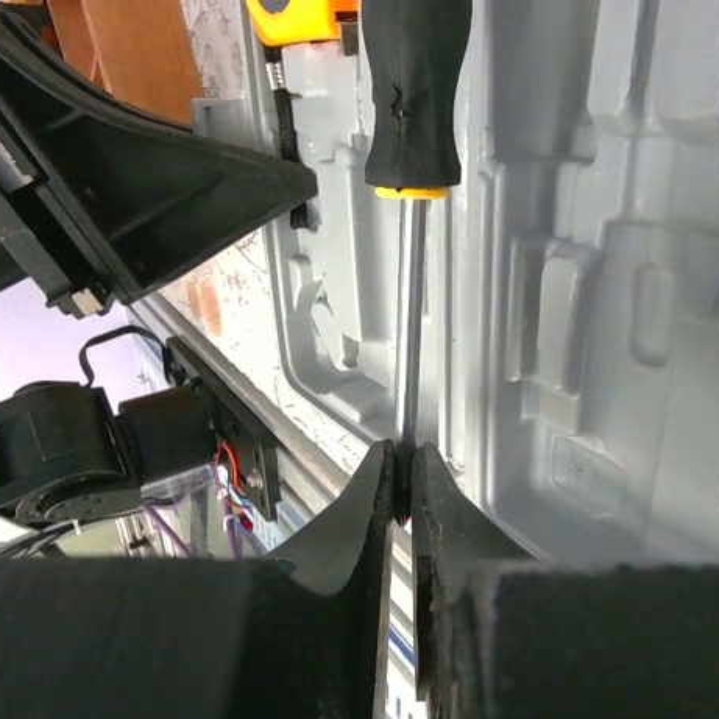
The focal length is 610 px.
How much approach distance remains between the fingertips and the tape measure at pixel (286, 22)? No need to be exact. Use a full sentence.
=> The along-axis distance from the fingertips to the tape measure at pixel (286, 22) works out to 13 cm.
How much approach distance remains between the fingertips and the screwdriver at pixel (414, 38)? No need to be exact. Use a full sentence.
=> The along-axis distance from the fingertips to the screwdriver at pixel (414, 38) works out to 3 cm.
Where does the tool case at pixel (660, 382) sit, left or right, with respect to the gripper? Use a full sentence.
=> To line up with the tool case at pixel (660, 382), the gripper must shift right.
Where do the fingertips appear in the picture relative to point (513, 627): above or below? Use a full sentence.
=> The fingertips appear above point (513, 627) in the picture.
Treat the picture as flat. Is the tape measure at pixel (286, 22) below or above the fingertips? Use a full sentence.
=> In the picture, the tape measure at pixel (286, 22) is above the fingertips.
